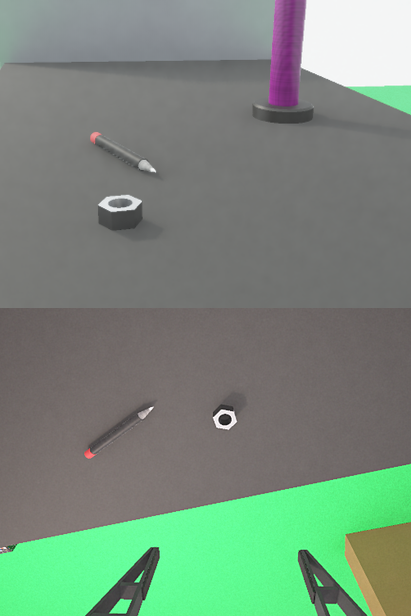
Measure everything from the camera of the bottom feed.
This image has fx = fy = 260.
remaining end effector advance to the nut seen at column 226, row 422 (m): 0.290
